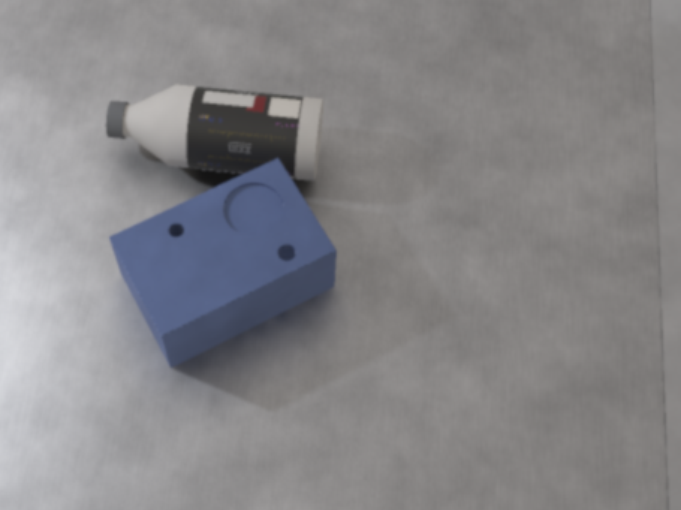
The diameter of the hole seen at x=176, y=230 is 1.2 cm.
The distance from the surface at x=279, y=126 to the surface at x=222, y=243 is 10.9 cm.
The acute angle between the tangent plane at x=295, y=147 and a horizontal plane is 46°.
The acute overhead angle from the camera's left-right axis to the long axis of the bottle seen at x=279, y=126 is 6°.
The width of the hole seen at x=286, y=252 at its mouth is 1.4 cm.
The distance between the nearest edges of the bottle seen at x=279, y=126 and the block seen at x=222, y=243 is 0.5 cm.
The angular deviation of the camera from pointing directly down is 27°.
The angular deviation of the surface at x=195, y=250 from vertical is 90°.
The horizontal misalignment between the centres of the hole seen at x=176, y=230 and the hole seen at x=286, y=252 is 8.4 cm.
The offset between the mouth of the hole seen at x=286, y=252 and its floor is 0.8 cm.
